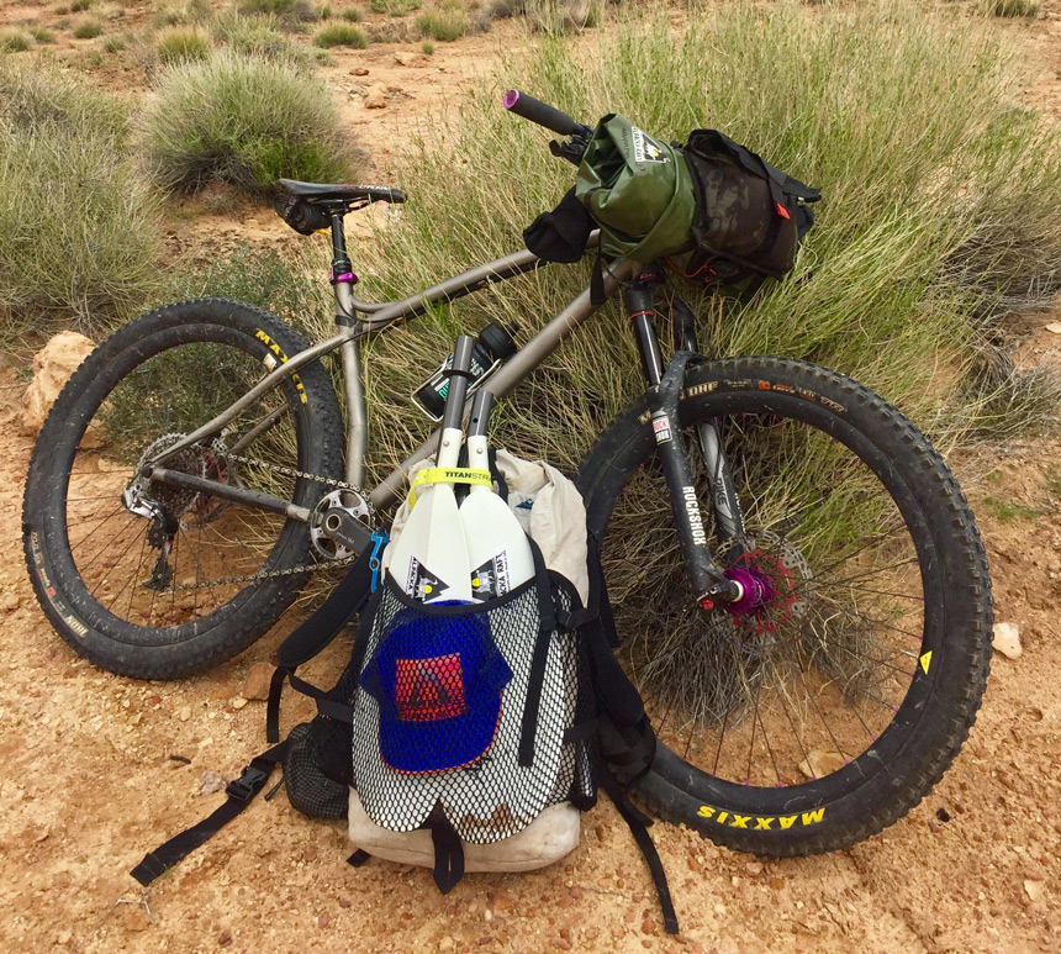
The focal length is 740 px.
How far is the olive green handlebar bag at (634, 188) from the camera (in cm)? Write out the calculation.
Opposite edges: (619, 114), (619, 258)
Actual size ≈ 34.7 cm
Size in the image = 258 − 114 = 144 px
Depth = focal length × actual size ÷ size in the image = 740 × 34.7 ÷ 144 = 178.3 cm
